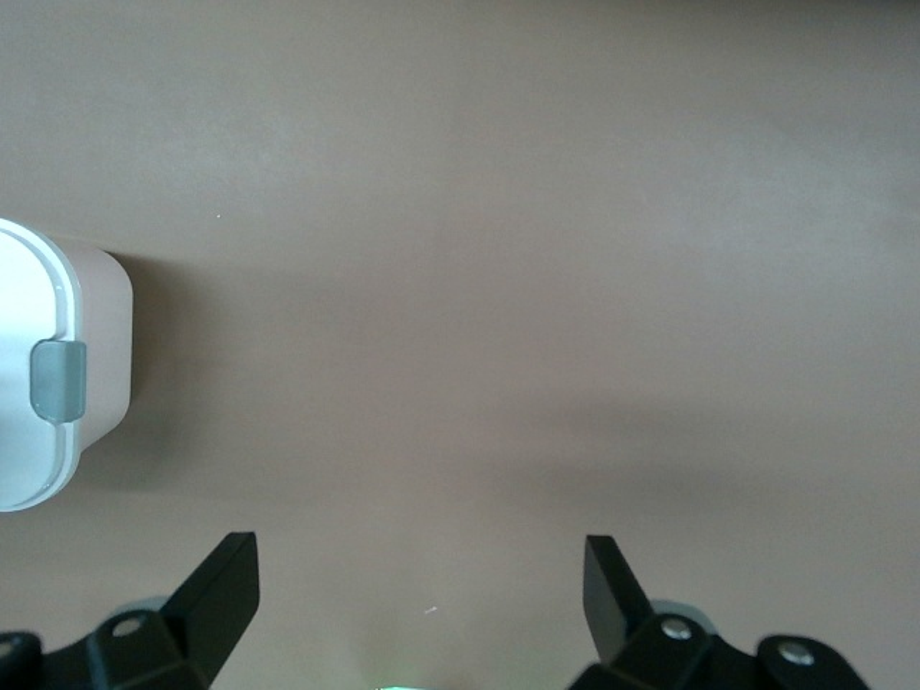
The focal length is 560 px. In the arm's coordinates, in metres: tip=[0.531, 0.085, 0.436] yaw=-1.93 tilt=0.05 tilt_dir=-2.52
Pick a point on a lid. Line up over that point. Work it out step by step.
Lid: pixel (43, 352)
Going straight down, the gripper lands at: (433, 345)
Offset right in the image ≈ -0.284 m
Offset up in the image ≈ 0.026 m
Image right, in the arm's axes = (cos(yaw), sin(yaw)) = (cos(-1.93), sin(-1.93)) = (-0.352, -0.936)
Image up, in the arm's axes = (-sin(yaw), cos(yaw)) = (0.936, -0.352)
Move = offset right × image right + offset up × image up = -0.284 × (-0.352, -0.936) + 0.026 × (0.936, -0.352) = (0.124, 0.257) m
New position = tip + move = (0.531, 0.085) + (0.124, 0.257) = (0.655, 0.342) m
Length of the move = √(0.124² + 0.257²) = 0.285 m
Lined up to begin with (within 0.02 m)? 0.285 ≥ 0.02, so no
